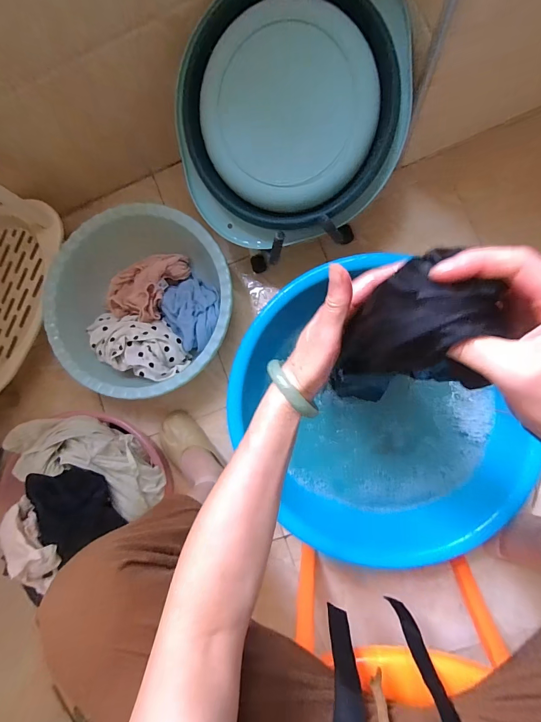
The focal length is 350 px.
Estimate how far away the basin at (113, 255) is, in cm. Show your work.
Opposite edges: (137, 203), (137, 399)
Real size ≈ 41.1 cm
Size in pixels = 399 − 203 = 196 px
Depth = focal length × real size / size in pixels = 350 × 41.1 / 196 = 73.4 cm
